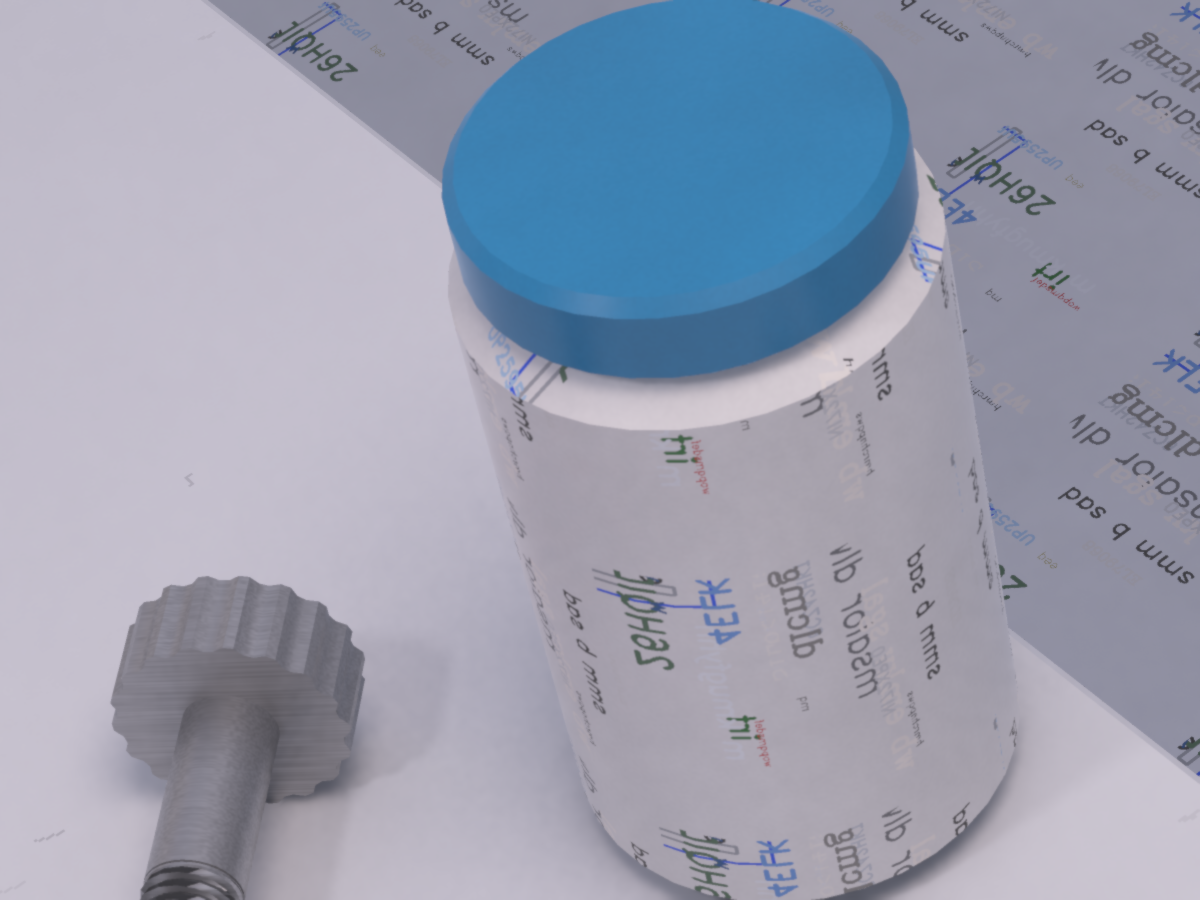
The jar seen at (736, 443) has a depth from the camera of 0.536 m.
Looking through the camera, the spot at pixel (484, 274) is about 0.536 m away.
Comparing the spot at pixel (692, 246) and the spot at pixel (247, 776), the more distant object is the spot at pixel (247, 776).
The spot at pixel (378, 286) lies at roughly 0.727 m from the camera.
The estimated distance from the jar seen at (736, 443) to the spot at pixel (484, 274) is 0.040 m.
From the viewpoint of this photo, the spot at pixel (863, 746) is 0.584 m away.
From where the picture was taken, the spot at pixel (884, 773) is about 0.590 m away.
